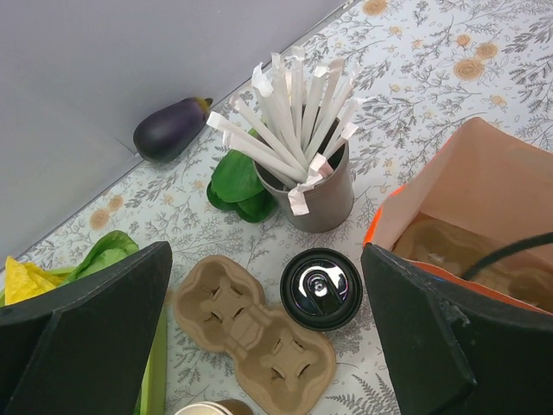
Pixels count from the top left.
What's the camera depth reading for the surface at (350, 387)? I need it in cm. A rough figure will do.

approximately 41 cm

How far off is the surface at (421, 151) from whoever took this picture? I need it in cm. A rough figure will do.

approximately 48 cm

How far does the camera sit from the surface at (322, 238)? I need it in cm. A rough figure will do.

approximately 48 cm

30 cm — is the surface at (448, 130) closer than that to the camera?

no

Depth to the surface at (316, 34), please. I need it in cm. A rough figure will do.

approximately 60 cm

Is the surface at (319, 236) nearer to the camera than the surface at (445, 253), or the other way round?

the surface at (445, 253)

